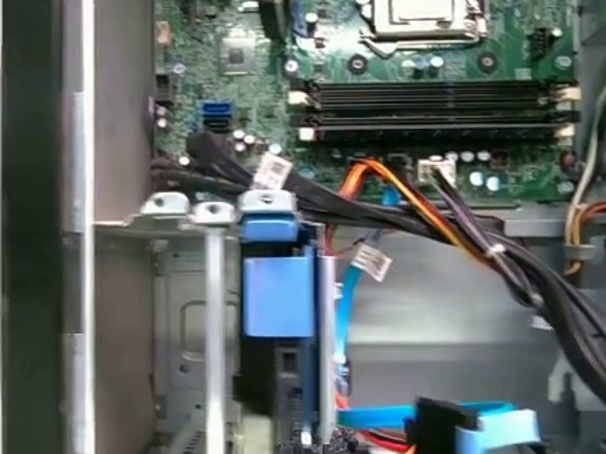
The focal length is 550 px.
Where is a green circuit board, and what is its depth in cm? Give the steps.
Position in the image: (215, 51)
Opposite edges: (157, 58), (574, 58)
Size in the image = 574 - 157 = 417 px
Real size: about 24.3 cm
Distance from the camera = focal length * real size / size in the image = 550 * 24.3 / 417 = 32.1 cm
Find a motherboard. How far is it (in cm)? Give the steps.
Position in the image: (325, 40)
Opposite edges: (155, 58), (574, 58)
Size in the image = 574 - 155 = 419 px
Real size: about 24.4 cm
Distance from the camera = focal length * real size / size in the image = 550 * 24.4 / 419 = 32.0 cm
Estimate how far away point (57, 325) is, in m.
0.167
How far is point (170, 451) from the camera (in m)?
0.283
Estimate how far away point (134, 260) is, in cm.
29.8
